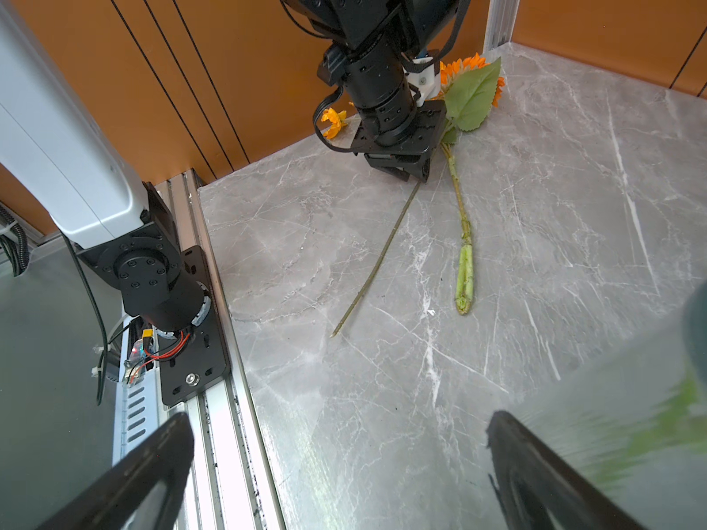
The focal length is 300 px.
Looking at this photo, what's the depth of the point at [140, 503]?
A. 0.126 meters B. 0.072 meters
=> B
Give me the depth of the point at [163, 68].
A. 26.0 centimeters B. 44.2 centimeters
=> B
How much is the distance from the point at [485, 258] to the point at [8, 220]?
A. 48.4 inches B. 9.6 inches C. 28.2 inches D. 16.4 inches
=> C
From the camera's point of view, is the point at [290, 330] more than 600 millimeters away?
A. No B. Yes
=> A
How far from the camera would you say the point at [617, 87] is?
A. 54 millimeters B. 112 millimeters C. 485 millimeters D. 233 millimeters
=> C
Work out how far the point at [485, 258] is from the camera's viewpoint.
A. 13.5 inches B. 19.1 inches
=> A
